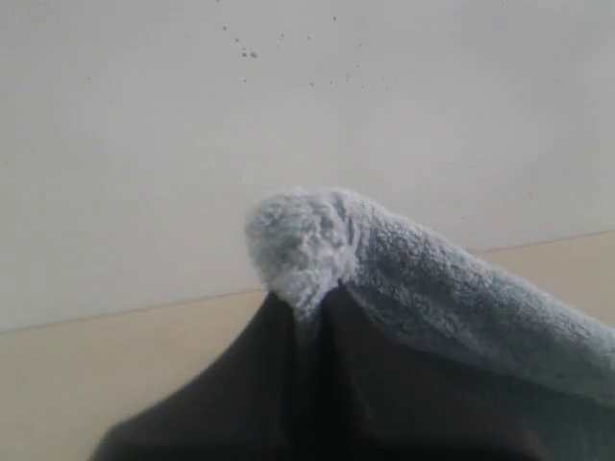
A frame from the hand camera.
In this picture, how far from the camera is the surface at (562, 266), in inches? 26.4 inches
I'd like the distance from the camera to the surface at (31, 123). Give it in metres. 0.485 metres
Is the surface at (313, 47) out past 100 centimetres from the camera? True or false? false
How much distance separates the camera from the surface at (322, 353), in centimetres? 9.9 centimetres
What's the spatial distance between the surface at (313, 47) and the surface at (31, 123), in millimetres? 299 millimetres
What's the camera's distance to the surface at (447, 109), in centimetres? 57.1 centimetres
